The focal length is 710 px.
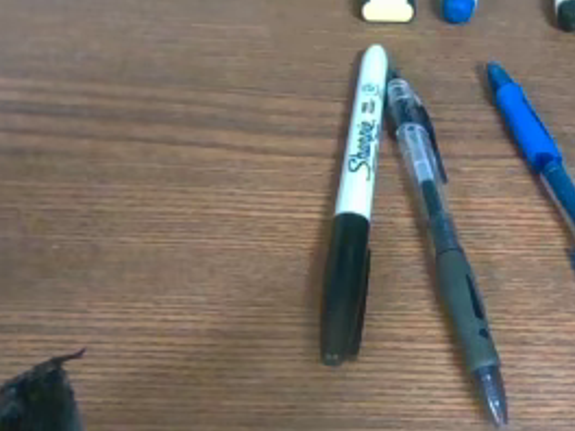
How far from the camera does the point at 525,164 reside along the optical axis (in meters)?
0.260

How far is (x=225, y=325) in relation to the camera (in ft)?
0.762

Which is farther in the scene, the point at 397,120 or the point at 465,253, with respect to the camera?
the point at 397,120

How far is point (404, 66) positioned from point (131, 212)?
12.2 cm

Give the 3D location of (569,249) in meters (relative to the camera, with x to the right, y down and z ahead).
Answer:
(0.099, 0.012, 0.239)

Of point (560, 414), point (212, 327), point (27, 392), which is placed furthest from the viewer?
point (212, 327)

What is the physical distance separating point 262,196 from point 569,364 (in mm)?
119

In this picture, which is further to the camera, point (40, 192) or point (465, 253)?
point (40, 192)

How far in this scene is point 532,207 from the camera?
249 millimetres

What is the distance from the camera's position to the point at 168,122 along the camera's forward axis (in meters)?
0.279

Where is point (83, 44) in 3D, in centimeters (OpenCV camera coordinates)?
(-8.2, -7.1, 30.6)

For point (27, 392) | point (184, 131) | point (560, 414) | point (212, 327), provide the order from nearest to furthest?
point (27, 392)
point (560, 414)
point (212, 327)
point (184, 131)

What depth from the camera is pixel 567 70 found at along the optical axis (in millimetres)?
286

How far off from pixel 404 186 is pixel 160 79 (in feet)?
0.355

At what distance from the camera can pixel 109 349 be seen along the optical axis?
23.1 centimetres

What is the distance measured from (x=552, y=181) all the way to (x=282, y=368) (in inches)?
4.56

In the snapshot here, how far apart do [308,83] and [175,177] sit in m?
0.066

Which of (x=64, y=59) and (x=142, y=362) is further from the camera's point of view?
(x=64, y=59)

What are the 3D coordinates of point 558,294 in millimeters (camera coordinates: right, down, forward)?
(91, 27, 229)

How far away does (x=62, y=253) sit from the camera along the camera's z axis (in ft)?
0.823

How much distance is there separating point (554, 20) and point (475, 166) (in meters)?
0.098

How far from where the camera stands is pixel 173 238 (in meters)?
0.251

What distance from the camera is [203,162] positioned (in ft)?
0.881
